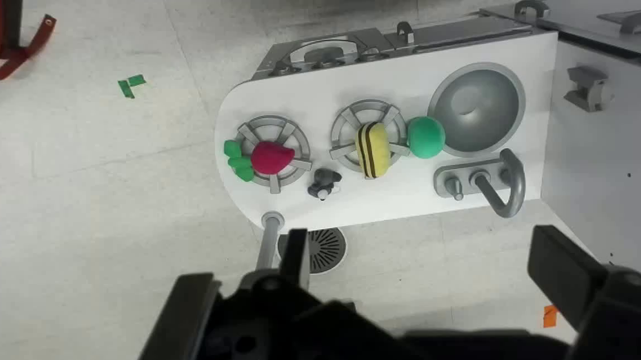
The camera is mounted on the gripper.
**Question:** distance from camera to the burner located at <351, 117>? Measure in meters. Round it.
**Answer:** approximately 0.66 meters

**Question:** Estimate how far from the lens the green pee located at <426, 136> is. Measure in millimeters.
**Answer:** approximately 657 millimeters

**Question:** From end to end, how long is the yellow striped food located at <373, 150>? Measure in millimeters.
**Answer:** approximately 87 millimeters

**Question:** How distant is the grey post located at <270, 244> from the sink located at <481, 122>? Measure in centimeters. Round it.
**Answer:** approximately 43 centimeters

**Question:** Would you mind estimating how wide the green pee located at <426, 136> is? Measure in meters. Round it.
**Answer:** approximately 0.06 meters

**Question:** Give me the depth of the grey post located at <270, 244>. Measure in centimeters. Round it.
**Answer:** approximately 73 centimeters

